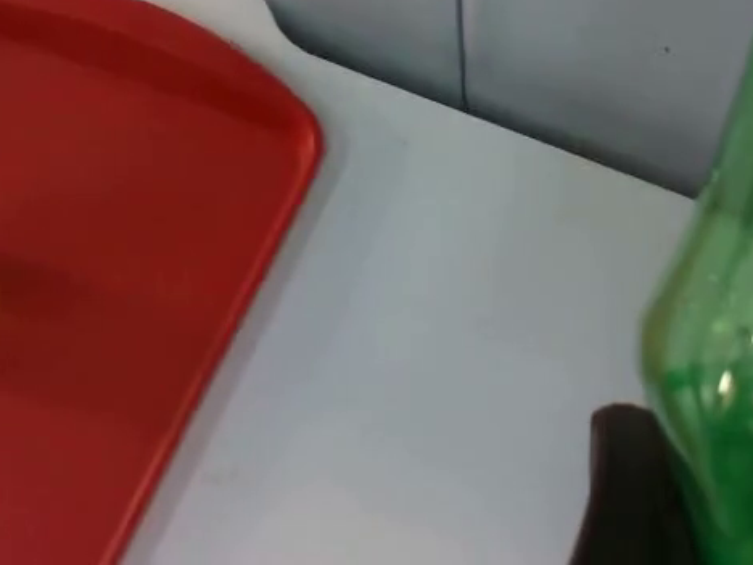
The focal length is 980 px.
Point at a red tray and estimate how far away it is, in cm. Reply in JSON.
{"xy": [145, 161], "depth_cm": 53.7}
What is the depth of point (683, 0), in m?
0.430
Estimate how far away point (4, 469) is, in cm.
47.1
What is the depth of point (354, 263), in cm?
51.6
